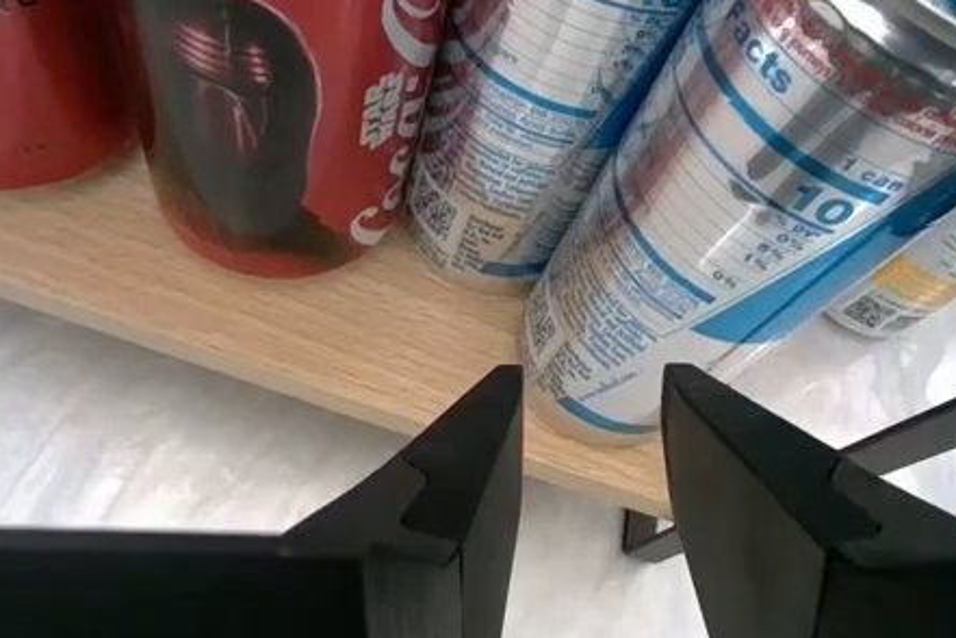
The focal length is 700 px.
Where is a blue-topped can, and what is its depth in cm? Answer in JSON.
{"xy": [918, 22], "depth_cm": 8.3}
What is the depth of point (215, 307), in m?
0.178
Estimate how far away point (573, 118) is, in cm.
14.0
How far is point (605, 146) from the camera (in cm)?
14.9
